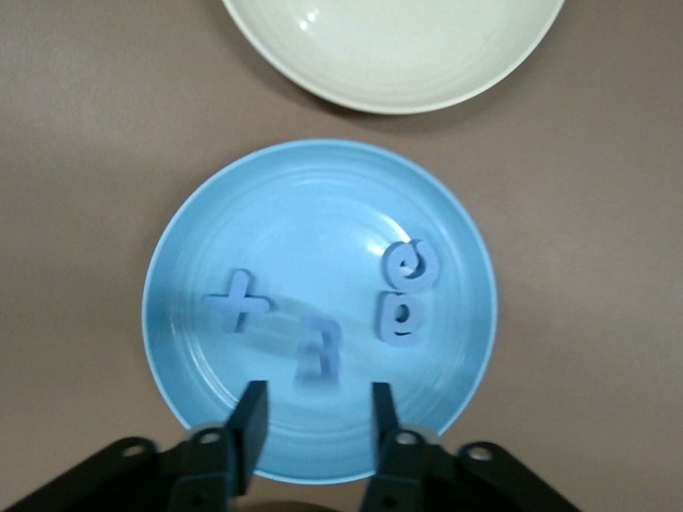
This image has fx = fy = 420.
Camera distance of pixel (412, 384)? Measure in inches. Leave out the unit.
10.0

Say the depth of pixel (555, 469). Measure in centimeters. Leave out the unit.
28.4

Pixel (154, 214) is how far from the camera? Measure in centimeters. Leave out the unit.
23.5

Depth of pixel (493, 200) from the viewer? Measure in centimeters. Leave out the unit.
25.3

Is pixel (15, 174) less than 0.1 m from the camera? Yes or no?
no

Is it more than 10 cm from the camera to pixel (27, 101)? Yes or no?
yes

